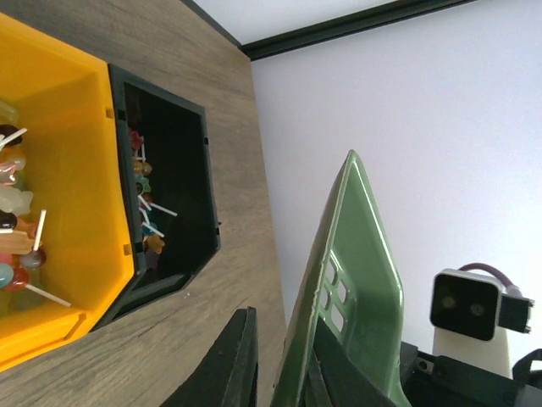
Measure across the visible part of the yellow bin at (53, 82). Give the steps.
Real size: about 18.1 cm
Edges: (66, 45), (66, 342)
Apparent size = 342 - 45 = 297 px
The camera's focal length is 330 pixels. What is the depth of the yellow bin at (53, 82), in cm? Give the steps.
Depth = focal length * real size / apparent size = 330 * 18.1 / 297 = 20.1 cm
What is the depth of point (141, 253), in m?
0.221
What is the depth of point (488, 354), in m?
0.222
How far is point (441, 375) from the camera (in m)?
0.223
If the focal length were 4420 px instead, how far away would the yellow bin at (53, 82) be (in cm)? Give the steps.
Depth = focal length * real size / apparent size = 4420 * 18.1 / 297 = 269.4 cm
